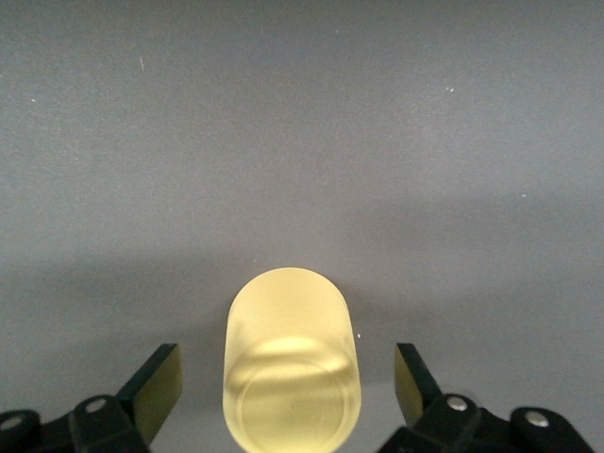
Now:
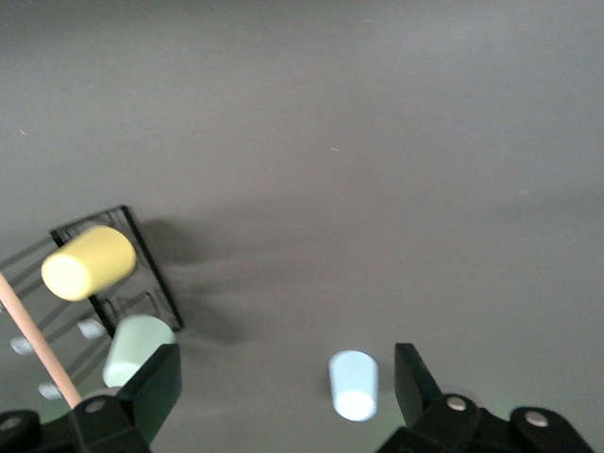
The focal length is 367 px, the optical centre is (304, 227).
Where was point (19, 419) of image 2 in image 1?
on the gripper
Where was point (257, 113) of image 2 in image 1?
[196, 254]
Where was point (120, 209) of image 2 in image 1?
out of view
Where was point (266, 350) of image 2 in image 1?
out of view
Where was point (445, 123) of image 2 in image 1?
[575, 295]
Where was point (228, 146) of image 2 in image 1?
[121, 320]
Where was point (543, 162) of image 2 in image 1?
out of view
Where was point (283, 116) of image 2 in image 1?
[256, 264]
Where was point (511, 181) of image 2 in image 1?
out of view
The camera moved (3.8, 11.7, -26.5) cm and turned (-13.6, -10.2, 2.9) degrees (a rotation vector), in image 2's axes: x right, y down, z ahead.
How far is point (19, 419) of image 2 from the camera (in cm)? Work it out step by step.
Match in image 1: it moves with the camera, so can't triangulate
Depth by eye ≈ 9.8 cm
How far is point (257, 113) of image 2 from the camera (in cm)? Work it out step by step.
Match in image 1: (196, 254)
Lens distortion: small
Without the rotation = (196, 254) rotated by (13.6, 10.2, -2.9) degrees = (263, 170)
Parallax in y = 170 − 113 = 57 px
Pixels from centre = 170 − 227 = -57 px
Depth = (focal length × move down − pixels from centre × move ahead) ÷ parallax = (367 × 11.7 − (-57) × (-26.5)) ÷ 57 = (4293.9 − 1510.5) ÷ 57 = 2783.4 ÷ 57 = 48.8 cm
